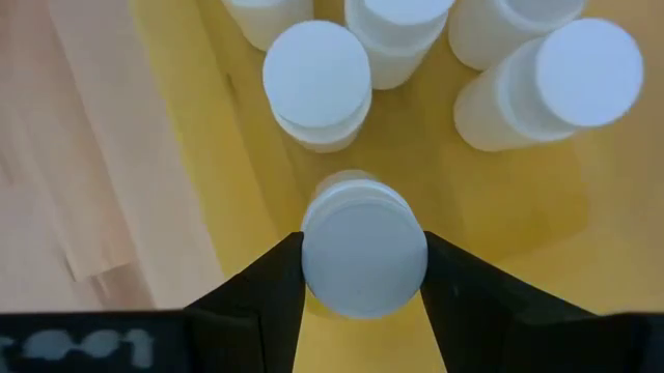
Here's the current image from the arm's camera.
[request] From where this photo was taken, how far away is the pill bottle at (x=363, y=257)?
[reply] 0.093 m
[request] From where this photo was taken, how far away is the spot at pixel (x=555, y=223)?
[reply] 0.181 m
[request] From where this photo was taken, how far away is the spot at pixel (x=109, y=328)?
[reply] 0.035 m
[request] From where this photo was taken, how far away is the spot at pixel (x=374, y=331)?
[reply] 0.184 m
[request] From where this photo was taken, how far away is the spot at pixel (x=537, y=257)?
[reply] 0.182 m
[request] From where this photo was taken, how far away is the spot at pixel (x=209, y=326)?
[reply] 0.042 m
